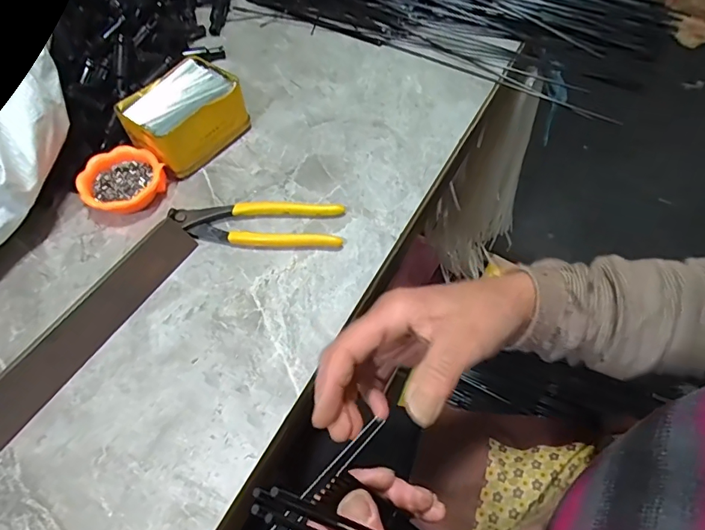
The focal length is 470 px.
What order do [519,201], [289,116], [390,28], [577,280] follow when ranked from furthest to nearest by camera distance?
[519,201] > [390,28] > [289,116] > [577,280]

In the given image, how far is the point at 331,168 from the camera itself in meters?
0.495

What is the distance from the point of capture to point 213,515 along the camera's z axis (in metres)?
0.318

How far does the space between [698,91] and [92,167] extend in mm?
2079

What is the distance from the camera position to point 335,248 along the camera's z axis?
1.429ft

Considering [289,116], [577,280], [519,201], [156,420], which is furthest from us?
[519,201]

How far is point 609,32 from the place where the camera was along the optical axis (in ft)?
1.950

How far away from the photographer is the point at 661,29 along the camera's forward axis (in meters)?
0.589

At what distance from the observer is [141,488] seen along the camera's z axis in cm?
32.9

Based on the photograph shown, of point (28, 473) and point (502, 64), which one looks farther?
point (502, 64)

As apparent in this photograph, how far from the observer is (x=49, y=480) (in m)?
0.333

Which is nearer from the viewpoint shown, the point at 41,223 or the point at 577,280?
the point at 577,280

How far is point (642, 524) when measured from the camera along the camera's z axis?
0.225m

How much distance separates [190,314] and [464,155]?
648 millimetres

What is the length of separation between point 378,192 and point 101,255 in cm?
27.3

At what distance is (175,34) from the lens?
56.5 centimetres

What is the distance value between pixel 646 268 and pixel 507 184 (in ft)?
2.337

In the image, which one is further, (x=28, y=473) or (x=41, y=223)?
(x=41, y=223)

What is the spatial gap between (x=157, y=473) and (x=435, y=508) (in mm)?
197

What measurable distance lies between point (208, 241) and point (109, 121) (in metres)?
0.187

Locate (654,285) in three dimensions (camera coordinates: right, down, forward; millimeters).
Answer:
(223, 15, 345)

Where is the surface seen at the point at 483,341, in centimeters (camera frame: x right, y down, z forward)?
(7.8, 4.6, 27.6)

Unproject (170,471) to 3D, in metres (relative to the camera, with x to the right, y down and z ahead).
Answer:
(-0.131, 0.148, 0.334)
